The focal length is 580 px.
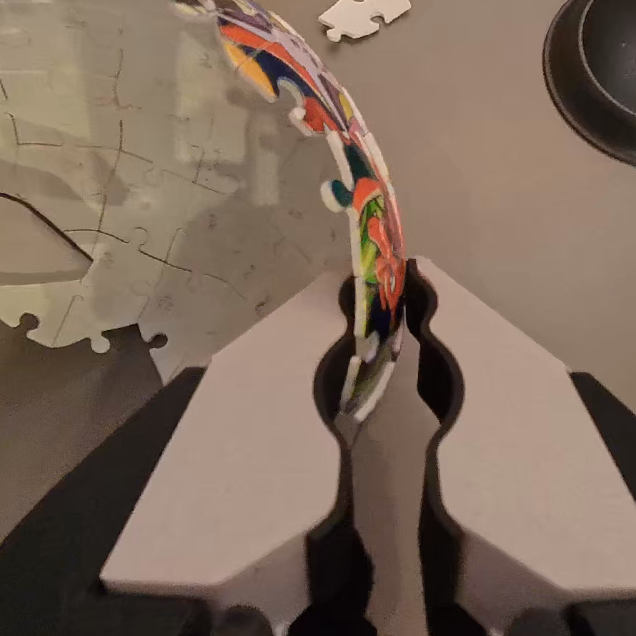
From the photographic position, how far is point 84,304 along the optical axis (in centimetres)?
19.2

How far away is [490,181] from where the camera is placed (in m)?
0.21

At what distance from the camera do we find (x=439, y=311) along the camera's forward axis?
109 mm

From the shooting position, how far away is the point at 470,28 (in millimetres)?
225

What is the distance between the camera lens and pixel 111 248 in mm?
183

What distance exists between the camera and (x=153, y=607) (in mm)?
64

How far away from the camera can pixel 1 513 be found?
19.9cm

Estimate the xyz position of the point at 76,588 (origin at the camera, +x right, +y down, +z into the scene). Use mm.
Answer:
(-25, 29, 67)

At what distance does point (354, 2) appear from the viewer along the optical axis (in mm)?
232

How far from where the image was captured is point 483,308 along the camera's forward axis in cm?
10.8
